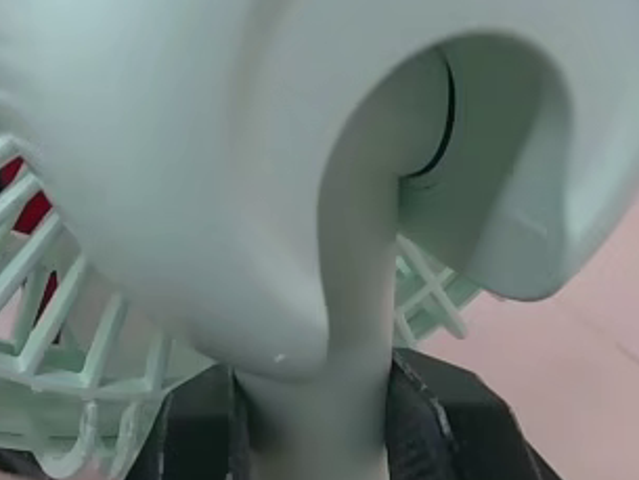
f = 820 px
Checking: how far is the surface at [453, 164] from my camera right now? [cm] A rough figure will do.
I'd say 7 cm.

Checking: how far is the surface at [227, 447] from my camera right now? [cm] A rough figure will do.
I'd say 7 cm.

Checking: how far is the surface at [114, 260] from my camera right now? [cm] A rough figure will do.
I'd say 6 cm.

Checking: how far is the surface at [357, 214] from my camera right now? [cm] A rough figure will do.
I'd say 7 cm.

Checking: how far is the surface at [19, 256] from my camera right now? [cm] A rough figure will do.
I'd say 8 cm.

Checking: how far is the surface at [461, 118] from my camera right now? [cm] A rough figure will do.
I'd say 7 cm.

